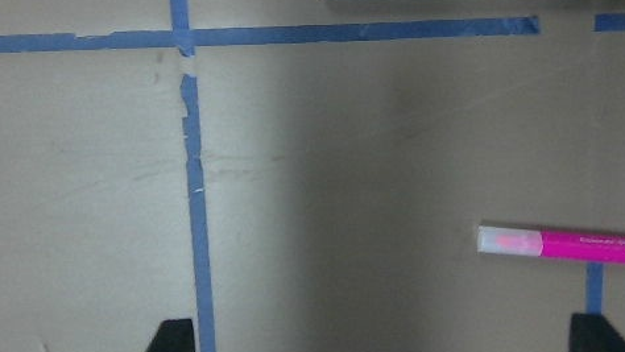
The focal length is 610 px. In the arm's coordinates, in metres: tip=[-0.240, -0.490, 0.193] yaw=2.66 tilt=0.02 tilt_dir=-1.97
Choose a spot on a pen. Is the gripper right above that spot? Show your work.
Pen: pixel (590, 248)
Spot straight below the gripper: (354, 173)
Gap right in the picture ≈ 0.139 m
Gap up in the picture ≈ -0.047 m
Picture right, in the arm's axes = (cos(yaw), sin(yaw)) = (cos(2.66), sin(2.66)) = (-0.886, 0.463)
Picture up, in the arm's axes = (-sin(yaw), cos(yaw)) = (-0.463, -0.886)
Move = gap right * picture right + gap up * picture up = 0.139 * (-0.886, 0.463) + (-0.047) * (-0.463, -0.886) = (-0.101, 0.106) m
New position = tip + move = (-0.240, -0.490) + (-0.101, 0.106) = (-0.341, -0.384) m
Length of the move = sqrt((-0.101)^2 + 0.106^2) = 0.146 m
Lined up (within 0.02 m)? 0.146 >= 0.02, so no
